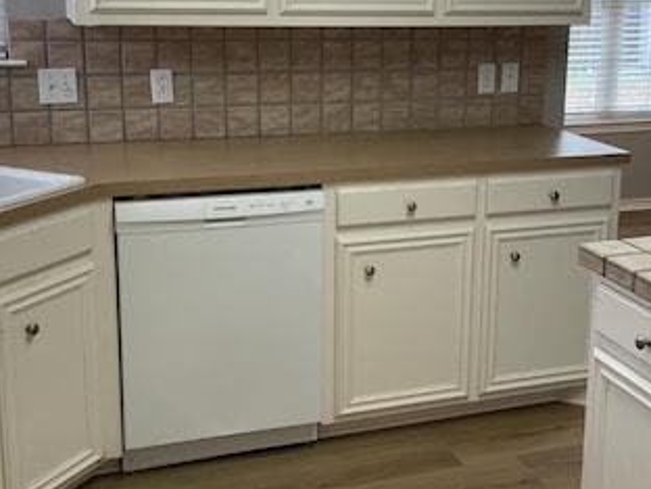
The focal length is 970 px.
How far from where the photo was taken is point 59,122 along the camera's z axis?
323 cm

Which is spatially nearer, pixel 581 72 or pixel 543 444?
pixel 543 444

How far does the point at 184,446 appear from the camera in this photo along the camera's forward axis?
10.0 feet

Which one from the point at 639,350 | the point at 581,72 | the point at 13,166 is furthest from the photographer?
the point at 581,72

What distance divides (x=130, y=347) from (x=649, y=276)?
5.12 ft

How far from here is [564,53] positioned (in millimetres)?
3651

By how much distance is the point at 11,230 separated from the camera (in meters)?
2.49

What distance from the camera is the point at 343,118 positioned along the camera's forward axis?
3.47 metres

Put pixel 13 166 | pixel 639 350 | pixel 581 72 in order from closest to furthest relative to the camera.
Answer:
pixel 639 350 → pixel 13 166 → pixel 581 72

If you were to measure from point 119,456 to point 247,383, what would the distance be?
0.43 m

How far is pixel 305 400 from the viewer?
3.10m

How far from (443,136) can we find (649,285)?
1.59 meters

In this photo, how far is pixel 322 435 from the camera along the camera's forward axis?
3.22 m

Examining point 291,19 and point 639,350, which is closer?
point 639,350

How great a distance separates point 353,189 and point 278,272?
1.10 ft

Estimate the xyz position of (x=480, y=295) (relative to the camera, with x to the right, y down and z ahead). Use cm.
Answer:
(51, 17, 317)

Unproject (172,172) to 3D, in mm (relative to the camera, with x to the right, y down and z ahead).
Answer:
(-439, -209, 2842)

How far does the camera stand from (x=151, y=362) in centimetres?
291

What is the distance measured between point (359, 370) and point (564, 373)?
2.49 feet

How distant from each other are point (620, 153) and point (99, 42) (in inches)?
68.9

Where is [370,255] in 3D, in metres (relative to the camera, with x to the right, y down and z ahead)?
(0.14, 0.03, 3.03)

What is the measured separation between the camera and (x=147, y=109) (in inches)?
129
